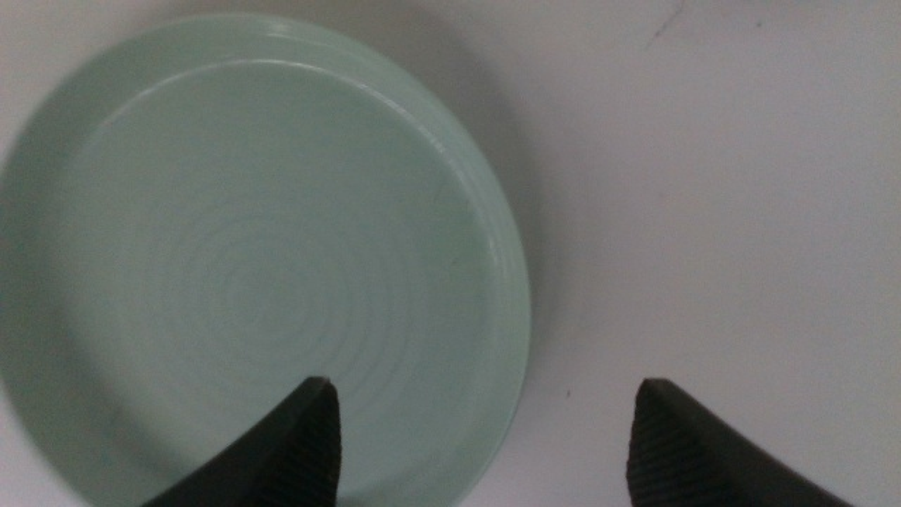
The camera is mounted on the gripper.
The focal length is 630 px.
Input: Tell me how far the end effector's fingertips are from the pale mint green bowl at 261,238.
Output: The fingertips are 125 millimeters from the pale mint green bowl at 261,238.
